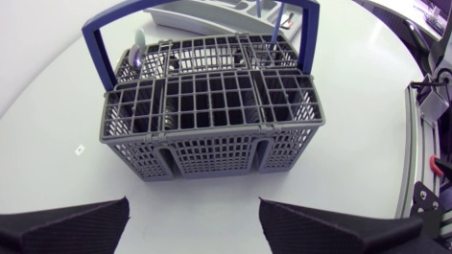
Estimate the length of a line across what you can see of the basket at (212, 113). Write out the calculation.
True size ≈ 17.6 cm
Edges: (205, 37), (216, 175)
Size in the image = √((216 - 205)² + (175 - 37)²) = 138 px
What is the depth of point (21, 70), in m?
0.44
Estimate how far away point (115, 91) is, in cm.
22.1
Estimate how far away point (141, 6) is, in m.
0.14
